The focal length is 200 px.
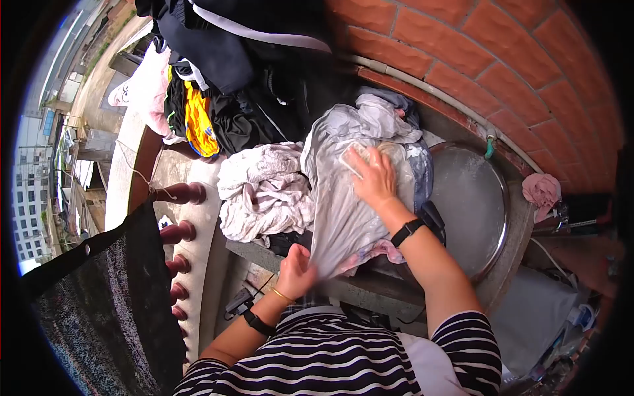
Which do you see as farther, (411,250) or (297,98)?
(297,98)

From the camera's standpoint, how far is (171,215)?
173.28 inches

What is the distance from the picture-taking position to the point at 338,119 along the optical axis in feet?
1.469

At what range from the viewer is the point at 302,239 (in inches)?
18.87

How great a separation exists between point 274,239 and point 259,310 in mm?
176

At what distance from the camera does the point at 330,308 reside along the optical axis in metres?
0.476

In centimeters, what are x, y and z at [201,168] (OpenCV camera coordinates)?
(-65.4, -14.9, 95.1)

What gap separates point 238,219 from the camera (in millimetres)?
434

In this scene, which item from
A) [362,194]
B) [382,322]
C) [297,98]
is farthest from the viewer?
[382,322]

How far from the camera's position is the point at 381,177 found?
1.406ft

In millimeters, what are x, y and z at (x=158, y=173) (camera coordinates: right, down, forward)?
(-4625, -628, 4292)

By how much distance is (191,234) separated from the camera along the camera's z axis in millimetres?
968

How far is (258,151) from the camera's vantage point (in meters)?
0.396

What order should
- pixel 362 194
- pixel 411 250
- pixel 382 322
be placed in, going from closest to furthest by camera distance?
pixel 411 250 < pixel 362 194 < pixel 382 322

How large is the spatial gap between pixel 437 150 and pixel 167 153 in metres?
6.025

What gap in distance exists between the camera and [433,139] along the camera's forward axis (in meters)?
0.594

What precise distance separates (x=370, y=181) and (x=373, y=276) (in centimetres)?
32.2

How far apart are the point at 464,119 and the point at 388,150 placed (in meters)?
0.236

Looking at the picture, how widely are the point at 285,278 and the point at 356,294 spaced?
0.181 metres

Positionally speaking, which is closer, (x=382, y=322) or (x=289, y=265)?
(x=289, y=265)

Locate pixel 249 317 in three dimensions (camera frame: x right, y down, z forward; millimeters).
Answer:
(-146, 242, 331)

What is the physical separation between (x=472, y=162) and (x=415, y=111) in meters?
0.226

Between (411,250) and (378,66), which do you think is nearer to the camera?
(411,250)
